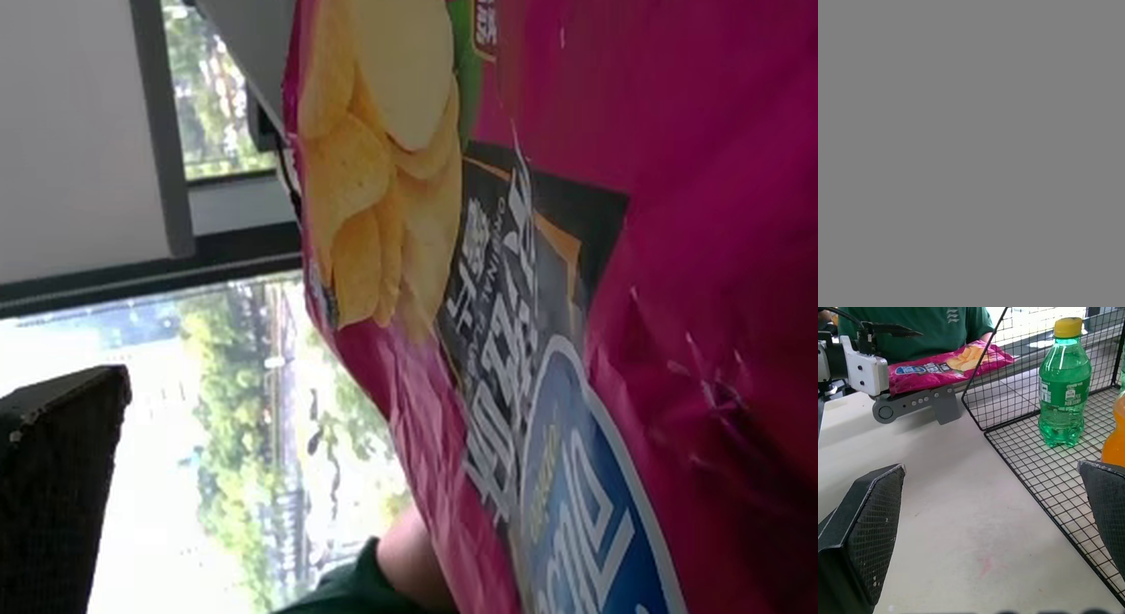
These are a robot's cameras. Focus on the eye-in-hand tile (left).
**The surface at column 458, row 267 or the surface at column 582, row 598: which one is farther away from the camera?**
The surface at column 458, row 267

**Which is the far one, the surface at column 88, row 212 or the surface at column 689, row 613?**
The surface at column 88, row 212

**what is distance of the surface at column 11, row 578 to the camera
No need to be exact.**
Approx. 7 cm

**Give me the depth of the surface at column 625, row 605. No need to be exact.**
Approx. 9 cm

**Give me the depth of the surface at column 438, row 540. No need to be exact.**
Approx. 18 cm

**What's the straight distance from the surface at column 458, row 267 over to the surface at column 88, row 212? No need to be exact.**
Approx. 76 cm

